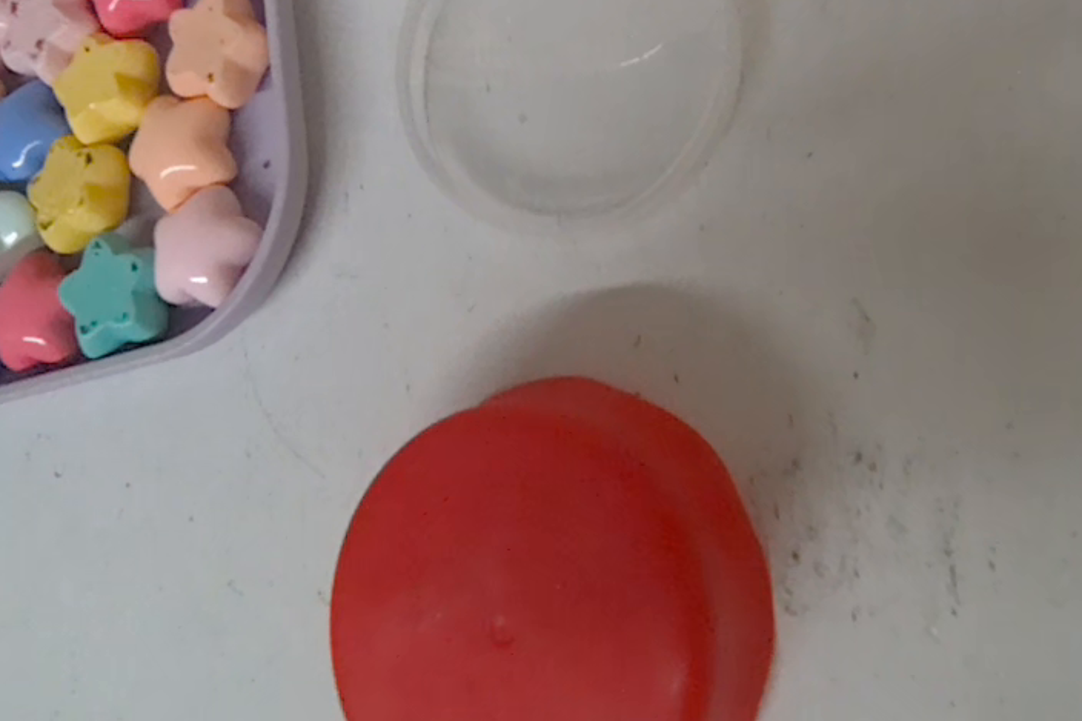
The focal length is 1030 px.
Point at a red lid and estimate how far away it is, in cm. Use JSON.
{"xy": [554, 592], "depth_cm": 15.7}
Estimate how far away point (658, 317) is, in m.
0.188
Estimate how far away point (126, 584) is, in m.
0.221
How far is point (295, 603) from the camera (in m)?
0.206
